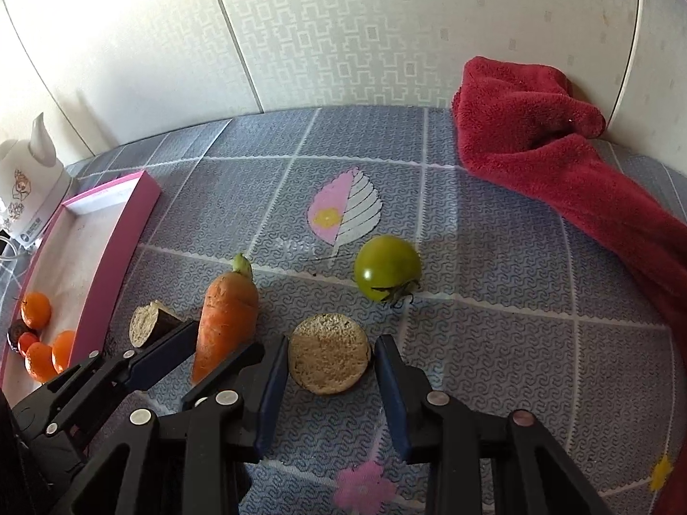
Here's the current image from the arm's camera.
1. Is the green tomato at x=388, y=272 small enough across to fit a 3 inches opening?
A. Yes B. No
A
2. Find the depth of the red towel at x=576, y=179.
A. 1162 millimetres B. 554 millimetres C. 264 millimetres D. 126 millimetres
D
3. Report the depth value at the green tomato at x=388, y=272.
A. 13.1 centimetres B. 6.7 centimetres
A
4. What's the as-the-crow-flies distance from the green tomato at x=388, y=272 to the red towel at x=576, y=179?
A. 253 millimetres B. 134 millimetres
B
